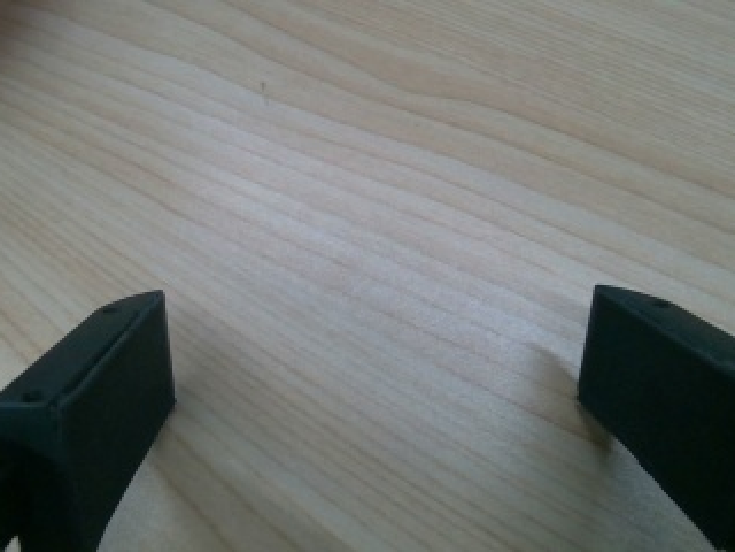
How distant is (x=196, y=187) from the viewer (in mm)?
124

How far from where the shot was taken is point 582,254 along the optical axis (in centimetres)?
11.9

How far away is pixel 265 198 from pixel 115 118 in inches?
2.06

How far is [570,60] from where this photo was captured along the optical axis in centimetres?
15.2

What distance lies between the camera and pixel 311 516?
0.090 m

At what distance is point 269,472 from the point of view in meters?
0.093

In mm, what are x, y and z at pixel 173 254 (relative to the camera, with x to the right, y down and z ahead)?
(-46, -5, 114)

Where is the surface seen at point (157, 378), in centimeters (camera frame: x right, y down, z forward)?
(-3.4, 1.6, 7.7)

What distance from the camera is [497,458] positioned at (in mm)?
96

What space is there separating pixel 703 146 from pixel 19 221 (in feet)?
0.578

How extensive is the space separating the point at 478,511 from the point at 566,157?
0.295 feet

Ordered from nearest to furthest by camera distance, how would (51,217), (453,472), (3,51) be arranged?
1. (453,472)
2. (51,217)
3. (3,51)

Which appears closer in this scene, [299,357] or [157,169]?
[299,357]

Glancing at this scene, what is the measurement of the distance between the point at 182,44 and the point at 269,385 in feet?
0.367

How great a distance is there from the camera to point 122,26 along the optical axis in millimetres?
153

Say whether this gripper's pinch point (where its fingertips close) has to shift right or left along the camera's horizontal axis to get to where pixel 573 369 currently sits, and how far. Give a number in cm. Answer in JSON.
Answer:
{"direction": "right", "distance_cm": 4.1}

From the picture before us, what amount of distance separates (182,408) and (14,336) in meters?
0.042

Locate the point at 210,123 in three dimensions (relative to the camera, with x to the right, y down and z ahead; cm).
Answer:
(-4.3, -4.2, 13.4)

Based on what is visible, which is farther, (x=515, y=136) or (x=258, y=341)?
(x=515, y=136)

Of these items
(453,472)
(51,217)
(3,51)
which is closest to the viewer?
(453,472)

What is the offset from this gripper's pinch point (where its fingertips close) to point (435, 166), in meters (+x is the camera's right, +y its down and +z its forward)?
(0.016, -0.035, 0.017)

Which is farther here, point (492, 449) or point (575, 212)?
point (575, 212)

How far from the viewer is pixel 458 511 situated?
9.2cm

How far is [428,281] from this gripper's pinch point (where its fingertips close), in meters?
0.014

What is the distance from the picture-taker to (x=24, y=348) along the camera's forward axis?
0.101m

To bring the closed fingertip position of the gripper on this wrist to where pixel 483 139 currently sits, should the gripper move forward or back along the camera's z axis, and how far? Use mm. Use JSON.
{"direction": "forward", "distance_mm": 23}
